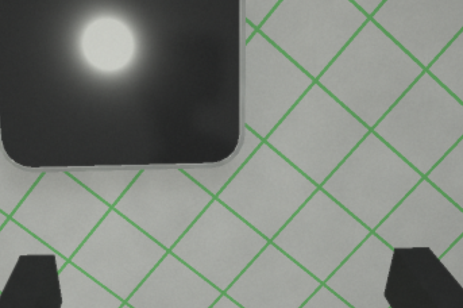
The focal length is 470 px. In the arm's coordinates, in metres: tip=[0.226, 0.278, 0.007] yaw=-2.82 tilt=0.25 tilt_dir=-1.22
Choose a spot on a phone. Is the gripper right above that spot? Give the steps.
Phone: pixel (114, 8)
Spot straight below the gripper: (209, 208)
Error right in the image ≈ -0.028 m
Error up in the image ≈ 0.063 m
Image right, in the arm's axes = (cos(yaw), sin(yaw)) = (cos(-2.82), sin(-2.82)) = (-0.949, -0.316)
Image up, in the arm's axes = (-sin(yaw), cos(yaw)) = (0.316, -0.949)
Move = error right · image right + error up · image up = -0.028 · (-0.949, -0.316) + 0.063 · (0.316, -0.949) = (0.046, -0.051) m
New position = tip + move = (0.226, 0.278) + (0.046, -0.051) = (0.272, 0.227) m
Length of the move = √(0.046² + (-0.051)²) = 0.069 m
Lined up (within 0.02 m)? 0.069 ≥ 0.02, so no
